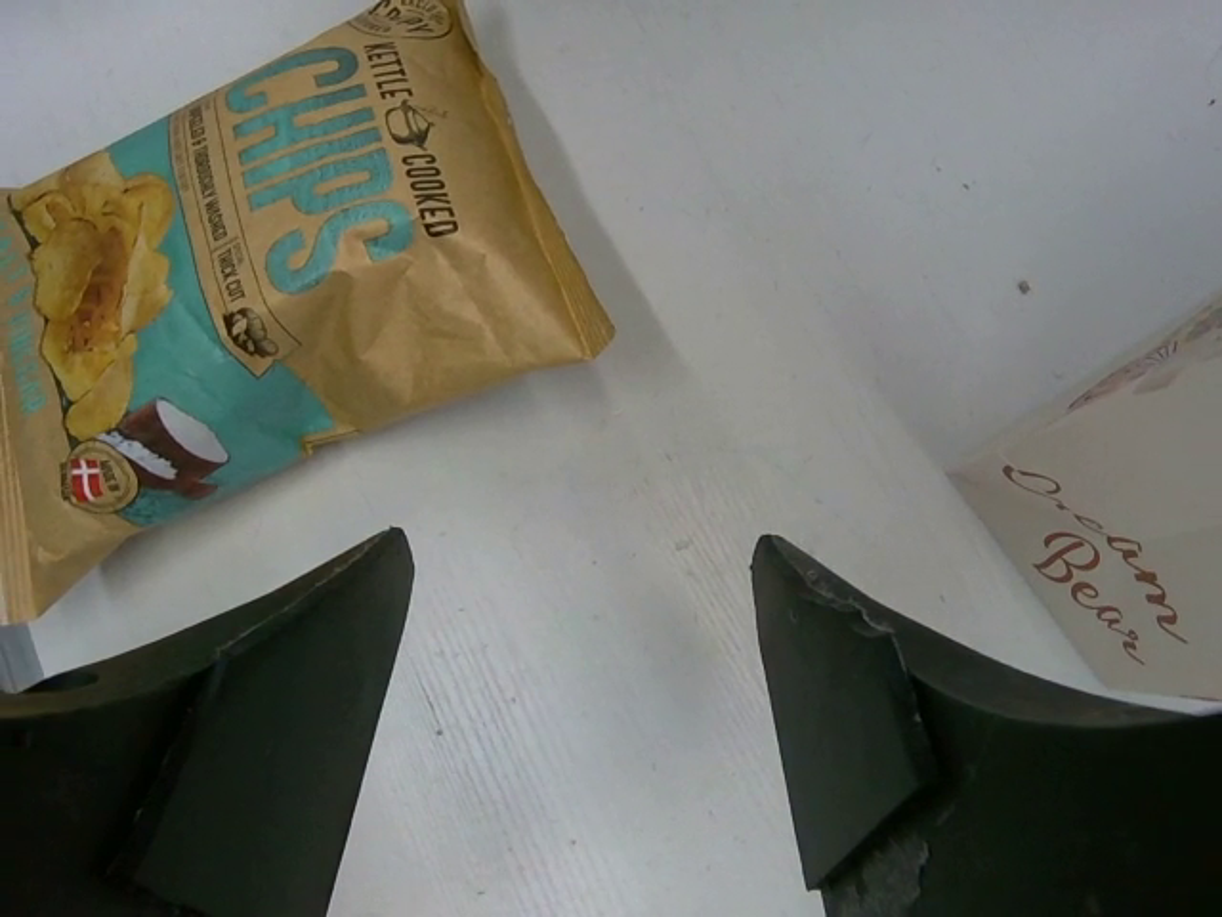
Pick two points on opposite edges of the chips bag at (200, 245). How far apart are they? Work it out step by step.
Real span ≈ 14.3 cm
Opposite edges: (146, 129), (298, 457)
Span in the image = √((298 − 146)² + (457 − 129)²) = 362 px
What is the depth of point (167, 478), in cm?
28.5
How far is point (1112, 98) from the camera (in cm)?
35.5
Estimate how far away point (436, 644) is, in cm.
32.9
